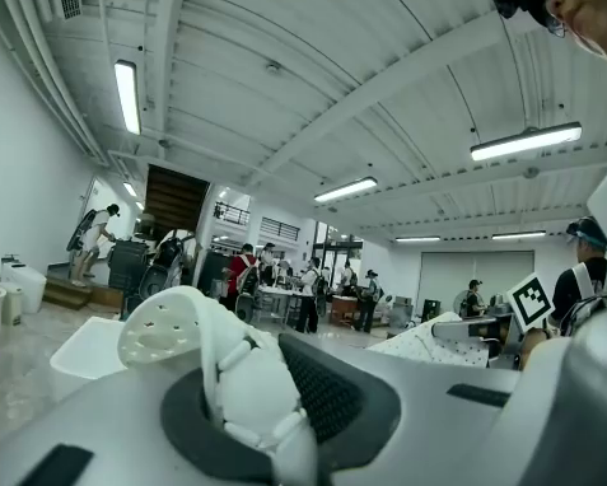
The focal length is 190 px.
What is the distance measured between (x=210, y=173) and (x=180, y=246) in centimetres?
181.9

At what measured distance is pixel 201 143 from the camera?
251.9 cm

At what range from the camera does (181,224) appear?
3.725 meters

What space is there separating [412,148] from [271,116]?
1737mm

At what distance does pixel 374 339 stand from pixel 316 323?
4.948 ft

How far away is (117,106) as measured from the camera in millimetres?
1473

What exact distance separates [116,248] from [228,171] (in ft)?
8.120

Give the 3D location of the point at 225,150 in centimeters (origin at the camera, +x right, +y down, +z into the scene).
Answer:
(-119.6, -149.4, 272.4)

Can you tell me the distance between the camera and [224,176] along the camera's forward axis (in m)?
3.402

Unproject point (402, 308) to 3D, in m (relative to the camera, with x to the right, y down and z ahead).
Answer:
(3.176, 2.032, 5.741)

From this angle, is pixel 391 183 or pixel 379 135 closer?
pixel 379 135

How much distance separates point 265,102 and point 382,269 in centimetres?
548.5

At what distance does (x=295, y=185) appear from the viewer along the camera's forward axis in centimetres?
362.6

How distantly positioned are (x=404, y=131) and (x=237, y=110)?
6.220ft

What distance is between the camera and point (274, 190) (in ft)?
13.066

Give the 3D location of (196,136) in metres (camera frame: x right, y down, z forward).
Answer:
(-1.529, -1.608, 2.354)

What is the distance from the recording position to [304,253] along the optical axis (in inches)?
201.60

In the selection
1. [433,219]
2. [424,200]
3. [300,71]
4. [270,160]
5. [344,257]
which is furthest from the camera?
[344,257]

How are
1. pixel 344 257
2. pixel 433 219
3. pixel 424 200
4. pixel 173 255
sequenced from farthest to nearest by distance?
pixel 344 257 > pixel 433 219 > pixel 424 200 > pixel 173 255

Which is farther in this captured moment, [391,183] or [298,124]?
[391,183]

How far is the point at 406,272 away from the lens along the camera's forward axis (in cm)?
583.1

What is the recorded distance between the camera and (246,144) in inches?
99.75

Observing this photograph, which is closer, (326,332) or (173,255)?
(173,255)
